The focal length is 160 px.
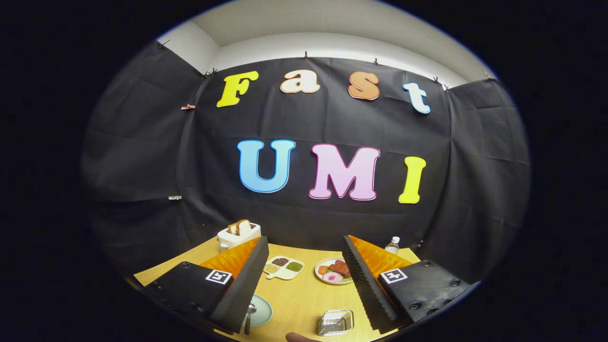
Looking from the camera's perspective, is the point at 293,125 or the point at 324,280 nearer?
the point at 324,280

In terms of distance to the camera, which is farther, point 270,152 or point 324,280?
point 270,152

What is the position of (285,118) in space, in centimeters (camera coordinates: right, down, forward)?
(-12.5, -37.3, 80.2)

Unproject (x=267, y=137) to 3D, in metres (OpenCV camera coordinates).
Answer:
(-0.226, -0.256, 0.820)

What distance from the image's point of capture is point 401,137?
0.75 m

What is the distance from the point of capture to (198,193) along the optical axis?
0.90m

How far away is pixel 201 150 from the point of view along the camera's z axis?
0.87 metres

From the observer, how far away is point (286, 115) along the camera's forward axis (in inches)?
31.49

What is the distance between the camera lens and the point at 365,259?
0.308 ft

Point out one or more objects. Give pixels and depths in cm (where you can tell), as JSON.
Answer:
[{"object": "black cloth wall", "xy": [142, 166]}, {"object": "white divided dish", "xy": [283, 267], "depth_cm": 56.0}, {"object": "light green plate", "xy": [262, 311]}, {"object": "clear water bottle", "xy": [393, 245]}, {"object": "white toaster", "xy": [239, 234], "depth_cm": 59.8}, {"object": "wire cutlery holder", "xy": [336, 322]}]

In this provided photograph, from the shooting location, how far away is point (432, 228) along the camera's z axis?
2.440 ft

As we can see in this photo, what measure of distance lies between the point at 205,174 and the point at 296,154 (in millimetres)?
635

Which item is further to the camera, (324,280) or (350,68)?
(350,68)

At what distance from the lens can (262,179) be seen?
840 mm

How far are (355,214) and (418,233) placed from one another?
0.51 m

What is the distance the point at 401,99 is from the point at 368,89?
22.0 centimetres

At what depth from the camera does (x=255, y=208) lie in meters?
0.86

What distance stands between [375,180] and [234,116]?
937mm
